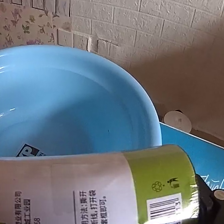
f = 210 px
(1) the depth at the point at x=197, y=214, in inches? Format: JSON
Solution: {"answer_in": 3.0}
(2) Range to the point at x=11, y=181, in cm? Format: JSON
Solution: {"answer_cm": 7.2}
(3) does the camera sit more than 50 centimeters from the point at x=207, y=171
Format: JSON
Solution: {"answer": false}
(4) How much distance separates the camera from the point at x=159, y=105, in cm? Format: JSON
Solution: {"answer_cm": 95.3}
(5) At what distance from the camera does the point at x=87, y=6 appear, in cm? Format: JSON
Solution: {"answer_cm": 75.3}
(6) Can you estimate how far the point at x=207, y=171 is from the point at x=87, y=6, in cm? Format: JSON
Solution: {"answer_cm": 74.5}
